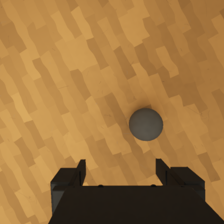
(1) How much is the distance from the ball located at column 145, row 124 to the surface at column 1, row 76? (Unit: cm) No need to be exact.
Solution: ~29 cm
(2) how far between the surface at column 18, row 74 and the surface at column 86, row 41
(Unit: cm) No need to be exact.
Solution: My estimate is 15 cm.
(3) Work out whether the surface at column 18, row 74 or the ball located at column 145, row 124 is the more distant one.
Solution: My answer is the surface at column 18, row 74.
